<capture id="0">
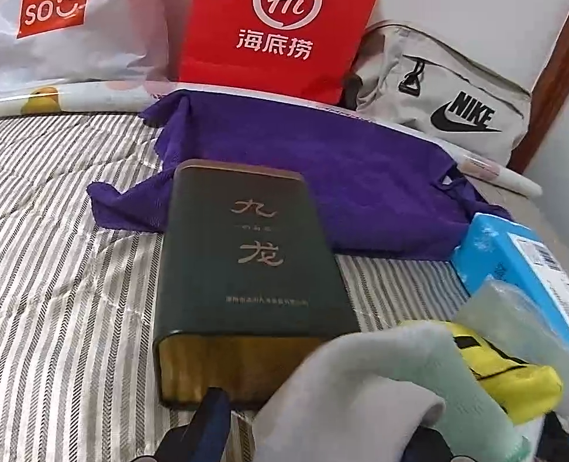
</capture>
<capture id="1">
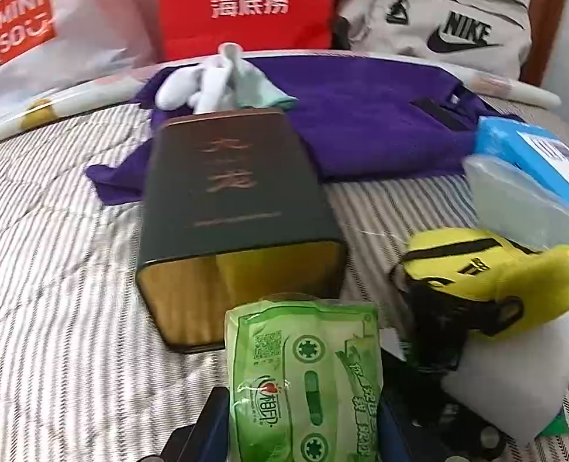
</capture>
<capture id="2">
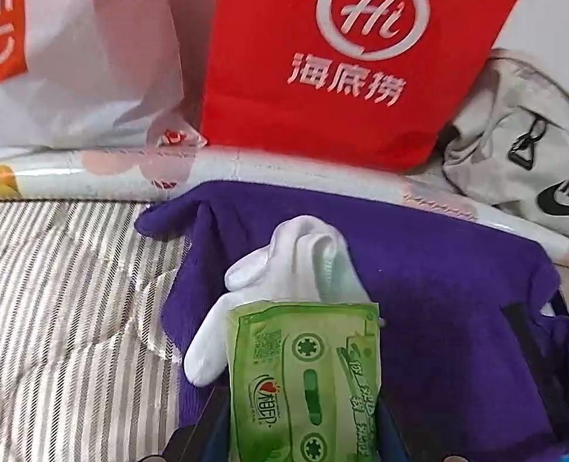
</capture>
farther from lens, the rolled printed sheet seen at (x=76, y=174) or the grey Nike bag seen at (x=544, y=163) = The grey Nike bag
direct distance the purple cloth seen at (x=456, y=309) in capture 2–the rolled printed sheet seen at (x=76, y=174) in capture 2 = 12 in
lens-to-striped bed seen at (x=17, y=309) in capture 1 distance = 7 in
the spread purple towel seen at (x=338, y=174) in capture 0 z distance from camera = 14 in
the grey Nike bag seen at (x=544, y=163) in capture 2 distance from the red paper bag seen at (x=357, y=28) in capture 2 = 10 in
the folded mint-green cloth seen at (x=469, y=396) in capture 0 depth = 4 in
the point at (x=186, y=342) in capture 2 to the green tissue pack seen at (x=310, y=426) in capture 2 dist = 4 in
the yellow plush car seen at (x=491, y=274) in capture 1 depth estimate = 4 in
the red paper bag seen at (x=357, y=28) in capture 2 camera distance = 10 in
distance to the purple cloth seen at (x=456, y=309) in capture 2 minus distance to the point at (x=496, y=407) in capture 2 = 2 in
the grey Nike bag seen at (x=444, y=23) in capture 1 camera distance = 17 in
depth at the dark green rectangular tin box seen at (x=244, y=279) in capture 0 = 5 in
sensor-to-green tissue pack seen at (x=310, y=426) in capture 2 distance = 4 in
